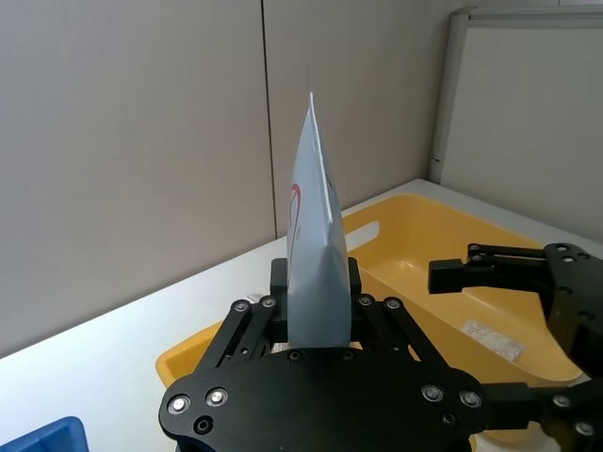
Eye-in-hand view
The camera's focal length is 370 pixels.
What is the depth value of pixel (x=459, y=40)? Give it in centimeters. 76 cm.
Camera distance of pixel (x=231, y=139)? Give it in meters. 0.55 m.
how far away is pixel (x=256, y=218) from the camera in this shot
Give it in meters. 0.65 m.
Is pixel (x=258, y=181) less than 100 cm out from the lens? Yes.
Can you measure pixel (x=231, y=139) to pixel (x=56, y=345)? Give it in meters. 0.36 m.
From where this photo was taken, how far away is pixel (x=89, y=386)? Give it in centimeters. 41 cm.
